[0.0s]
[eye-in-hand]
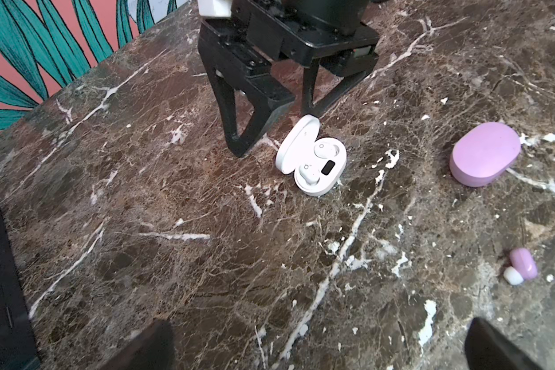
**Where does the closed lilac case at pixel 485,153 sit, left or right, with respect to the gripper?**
right

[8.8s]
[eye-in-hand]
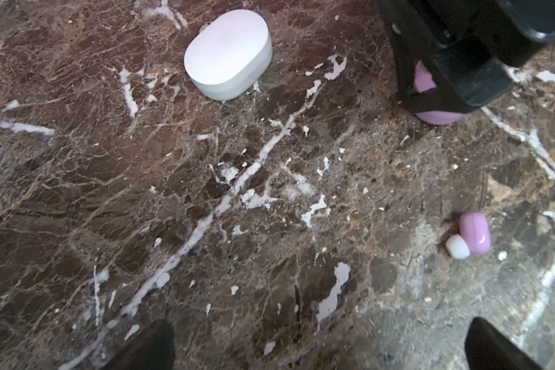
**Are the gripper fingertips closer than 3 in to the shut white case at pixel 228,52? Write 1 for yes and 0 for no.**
0

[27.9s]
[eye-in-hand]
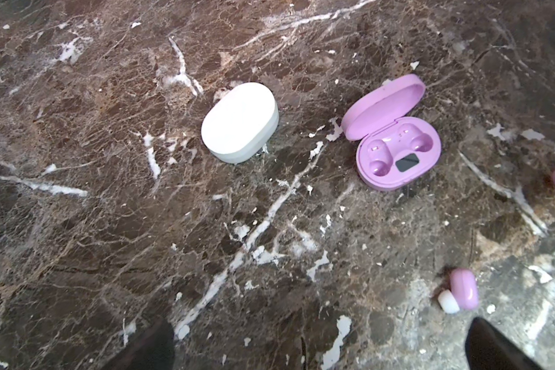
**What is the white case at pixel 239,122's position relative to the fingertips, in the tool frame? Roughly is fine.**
left by 2 in, then up by 1 in, then forward by 6 in

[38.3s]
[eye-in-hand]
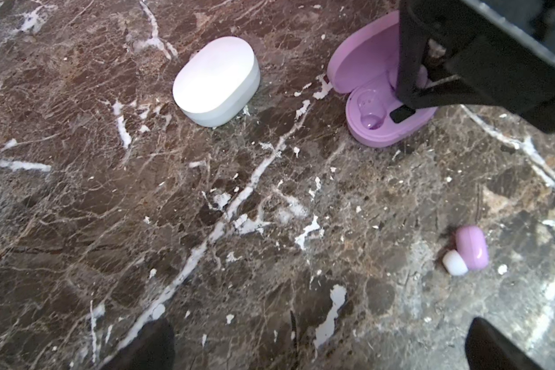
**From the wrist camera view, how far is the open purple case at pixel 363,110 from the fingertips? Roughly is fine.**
5 in

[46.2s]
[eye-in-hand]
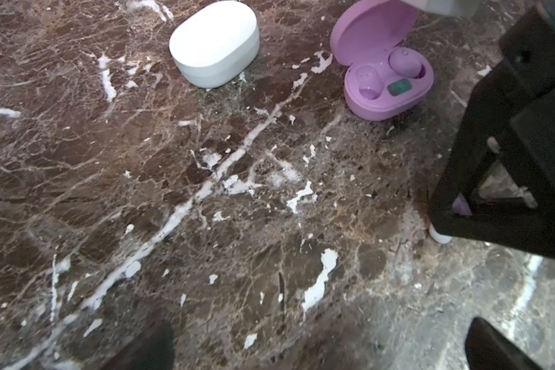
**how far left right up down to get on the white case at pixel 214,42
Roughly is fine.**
left by 2 in, then up by 3 in

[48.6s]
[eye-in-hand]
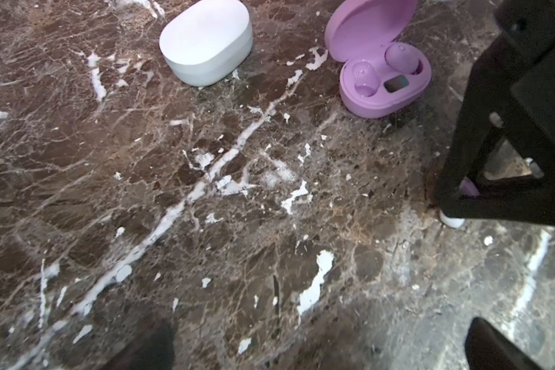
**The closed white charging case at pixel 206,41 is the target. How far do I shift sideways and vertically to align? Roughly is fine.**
left by 2 in, then up by 3 in

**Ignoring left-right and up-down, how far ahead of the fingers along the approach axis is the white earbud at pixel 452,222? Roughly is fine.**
3 in

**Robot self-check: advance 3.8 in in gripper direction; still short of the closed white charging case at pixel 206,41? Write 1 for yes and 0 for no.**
1

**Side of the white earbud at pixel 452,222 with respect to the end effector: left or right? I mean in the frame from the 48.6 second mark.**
right

